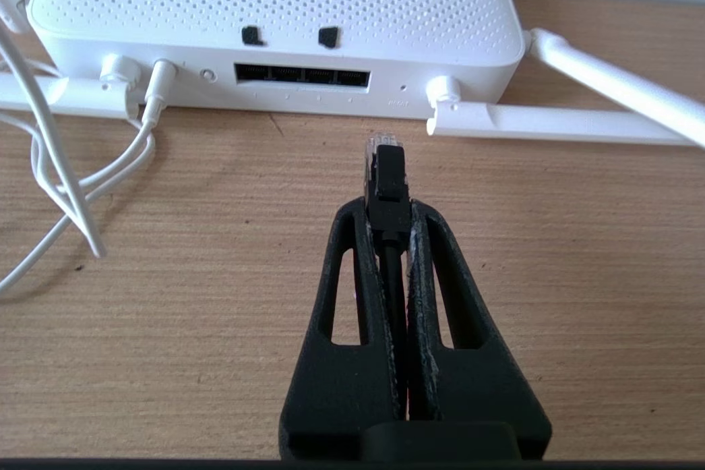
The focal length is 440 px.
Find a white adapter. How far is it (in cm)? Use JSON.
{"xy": [425, 32], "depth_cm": 17.7}
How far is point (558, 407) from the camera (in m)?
0.139
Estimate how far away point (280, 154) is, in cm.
18.2
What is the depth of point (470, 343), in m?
0.086
